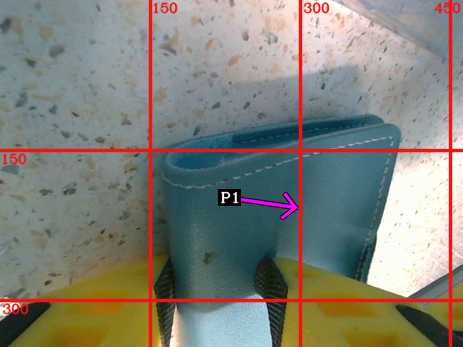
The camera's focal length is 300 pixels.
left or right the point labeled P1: right
